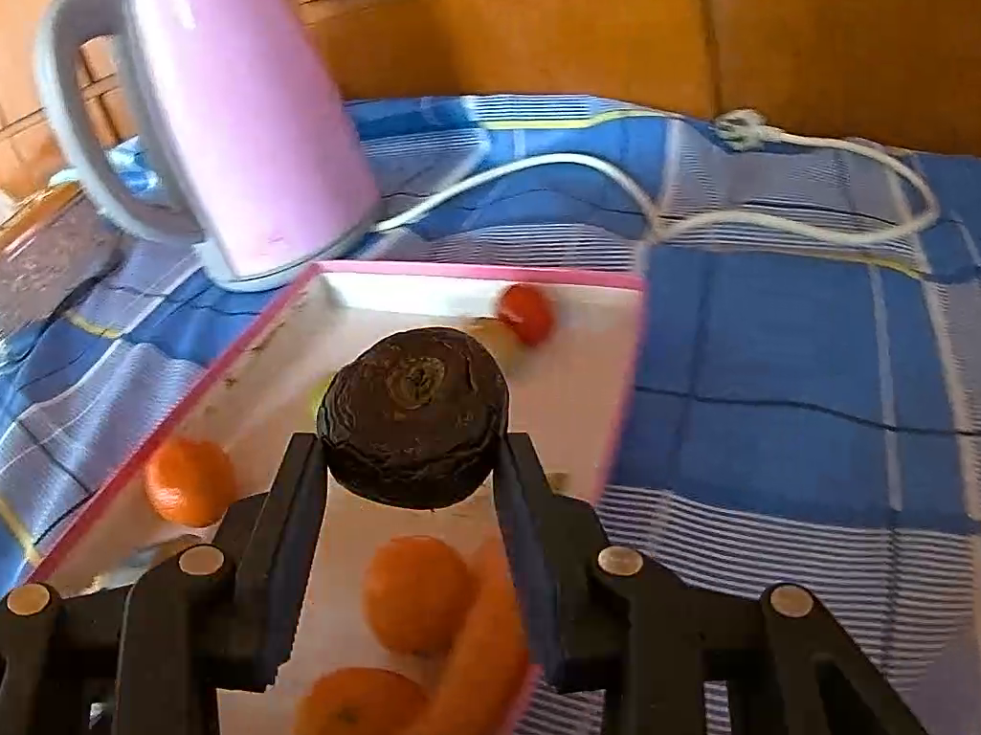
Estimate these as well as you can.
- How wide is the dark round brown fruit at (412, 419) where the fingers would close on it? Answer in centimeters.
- Approx. 3.7 cm.
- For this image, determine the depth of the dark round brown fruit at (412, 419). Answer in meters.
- Approx. 0.117 m.
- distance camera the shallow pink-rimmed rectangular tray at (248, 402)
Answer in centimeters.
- Approx. 28.3 cm.
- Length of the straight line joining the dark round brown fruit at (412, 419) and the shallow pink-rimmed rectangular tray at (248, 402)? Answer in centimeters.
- Approx. 18.6 cm.
